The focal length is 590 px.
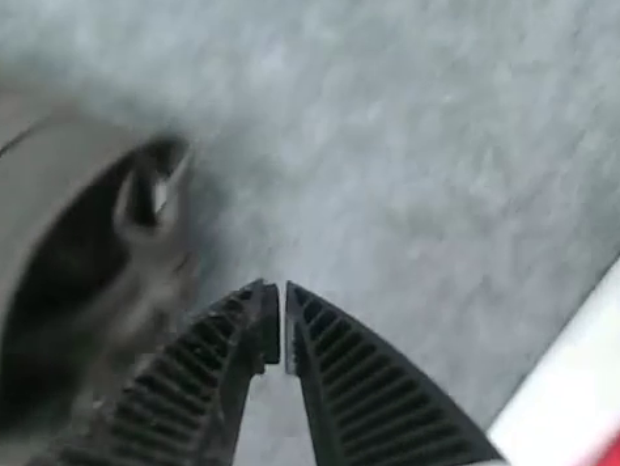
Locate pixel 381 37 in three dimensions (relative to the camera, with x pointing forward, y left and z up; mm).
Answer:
(145, -18, 48)

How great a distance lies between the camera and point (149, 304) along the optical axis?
0.149 meters

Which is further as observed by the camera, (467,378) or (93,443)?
(467,378)

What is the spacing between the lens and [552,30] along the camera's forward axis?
14.6 centimetres

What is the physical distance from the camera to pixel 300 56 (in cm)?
14.6

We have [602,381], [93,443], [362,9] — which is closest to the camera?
[93,443]

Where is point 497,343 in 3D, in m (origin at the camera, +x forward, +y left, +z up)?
(0.177, -0.056, -0.033)

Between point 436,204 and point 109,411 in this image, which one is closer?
point 109,411

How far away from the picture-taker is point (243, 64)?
14.6 cm

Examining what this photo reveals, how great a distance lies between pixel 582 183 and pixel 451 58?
5.0cm

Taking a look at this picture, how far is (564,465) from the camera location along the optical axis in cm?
17.2

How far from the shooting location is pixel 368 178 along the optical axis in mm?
157

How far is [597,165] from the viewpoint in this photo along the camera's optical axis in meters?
0.158

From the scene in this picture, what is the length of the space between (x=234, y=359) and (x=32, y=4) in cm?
9.8

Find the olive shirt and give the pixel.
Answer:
(24,254)

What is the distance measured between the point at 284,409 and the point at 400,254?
61 millimetres

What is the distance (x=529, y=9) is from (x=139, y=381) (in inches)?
4.82

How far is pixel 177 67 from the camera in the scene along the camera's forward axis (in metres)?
0.146
